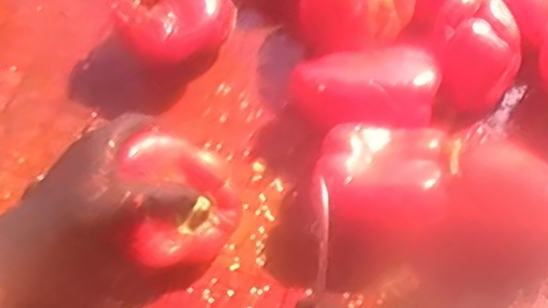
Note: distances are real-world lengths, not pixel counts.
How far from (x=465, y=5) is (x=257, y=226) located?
24.3cm

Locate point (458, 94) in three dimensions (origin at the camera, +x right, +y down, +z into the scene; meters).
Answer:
(0.155, -0.050, 0.538)

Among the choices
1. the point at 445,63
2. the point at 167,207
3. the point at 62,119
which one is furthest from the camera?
the point at 62,119

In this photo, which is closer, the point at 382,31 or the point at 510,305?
the point at 510,305

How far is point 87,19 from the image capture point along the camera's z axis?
0.64 m

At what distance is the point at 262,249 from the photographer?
529 mm

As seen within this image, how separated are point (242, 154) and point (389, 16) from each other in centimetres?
17.0

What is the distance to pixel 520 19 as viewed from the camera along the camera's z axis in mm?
541

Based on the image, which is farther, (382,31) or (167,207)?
(382,31)

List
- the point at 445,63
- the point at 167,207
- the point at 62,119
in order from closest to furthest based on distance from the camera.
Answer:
the point at 167,207, the point at 445,63, the point at 62,119

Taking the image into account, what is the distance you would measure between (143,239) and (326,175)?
137 millimetres

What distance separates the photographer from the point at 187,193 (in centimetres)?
47.5

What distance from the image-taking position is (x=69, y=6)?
65.2 centimetres

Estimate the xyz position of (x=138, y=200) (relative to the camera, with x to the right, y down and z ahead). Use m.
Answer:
(-0.090, 0.031, 0.448)

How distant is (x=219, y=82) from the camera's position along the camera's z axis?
60.2cm

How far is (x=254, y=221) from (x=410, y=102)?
0.16m

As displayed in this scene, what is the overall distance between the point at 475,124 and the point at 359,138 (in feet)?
0.44

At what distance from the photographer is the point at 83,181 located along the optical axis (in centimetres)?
44.1

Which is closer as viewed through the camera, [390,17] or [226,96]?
[390,17]

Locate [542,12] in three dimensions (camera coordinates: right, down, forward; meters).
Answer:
(0.234, -0.123, 0.550)

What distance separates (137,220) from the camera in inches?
18.13

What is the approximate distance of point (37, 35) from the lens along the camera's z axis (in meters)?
0.64

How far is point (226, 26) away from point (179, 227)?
190mm
